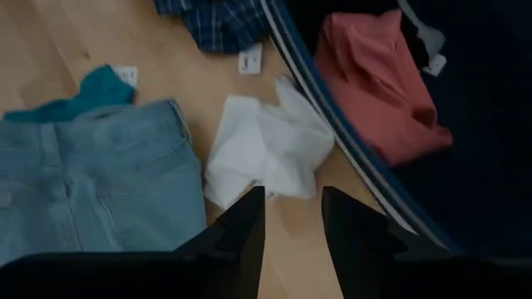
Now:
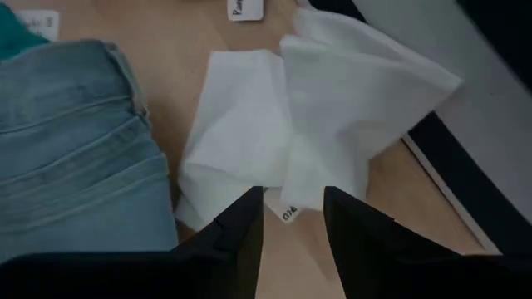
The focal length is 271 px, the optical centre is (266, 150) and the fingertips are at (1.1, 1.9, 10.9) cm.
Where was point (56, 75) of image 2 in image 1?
[147, 119]
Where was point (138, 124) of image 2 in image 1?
[185, 143]
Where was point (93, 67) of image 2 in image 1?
[165, 114]
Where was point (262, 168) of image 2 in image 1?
[252, 169]
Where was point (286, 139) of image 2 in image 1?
[264, 156]
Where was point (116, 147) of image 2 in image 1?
[174, 155]
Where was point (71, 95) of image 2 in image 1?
[154, 128]
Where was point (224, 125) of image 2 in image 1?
[232, 143]
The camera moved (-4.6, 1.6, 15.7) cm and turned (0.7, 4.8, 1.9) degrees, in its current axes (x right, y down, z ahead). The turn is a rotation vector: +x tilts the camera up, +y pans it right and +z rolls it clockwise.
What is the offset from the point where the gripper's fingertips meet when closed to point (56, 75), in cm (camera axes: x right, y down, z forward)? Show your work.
Same point in image 1: (147, 119)
Lens distortion: small
With the camera's turn undone = (147, 119) rotated by (-0.7, -4.8, -1.9) degrees = (118, 126)
Parallax in x = 118 − 56 = 62 px
Pixels from centre = 118 − 266 = -148 px
Depth = (focal length × move right − pixels from centre × move ahead) ÷ parallax = (271 × (-4.6) − (-148) × 15.7) ÷ 62 = (-1246.6 − (-2323.6)) ÷ 62 = 1077 ÷ 62 = 17.4 cm
Right of the camera ≈ -13.7 cm
Down from the camera ≈ -4.8 cm
Offset = (right, down, depth) − fingertips = (-13.7, -4.8, 17.4) − (1.1, 1.9, 10.9) = (-14.8, -6.7, 6.5) cm
If I closed now, would that point be between the fingertips? no
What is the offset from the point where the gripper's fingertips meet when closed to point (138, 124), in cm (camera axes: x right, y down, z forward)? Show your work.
Same point in image 1: (185, 143)
Lens distortion: small
With the camera's turn undone = (185, 143) rotated by (-0.7, -4.8, -1.9) degrees = (159, 149)
Parallax in y = 149 − 124 = 25 px
Pixels from centre = 149 − 150 = -1 px
Depth = (focal length × move down − pixels from centre × move ahead) ÷ parallax = (271 × 1.6 − (-1) × 15.7) ÷ 25 = (433.6 − (-15.7)) ÷ 25 = 449.3 ÷ 25 = 18.0 cm
Right of the camera = (x − centre x) × depth ÷ focal length = (138 − 266) × 18.0 ÷ 271 = -8.5 cm
Down from the camera = (y − centre y) × depth ÷ focal length = (124 − 150) × 18.0 ÷ 271 = -1.7 cm
Offset = (right, down, depth) − fingertips = (-8.5, -1.7, 18.0) − (1.1, 1.9, 10.9) = (-9.6, -3.6, 7.1) cm
If I closed now, would that point be between the fingertips? no
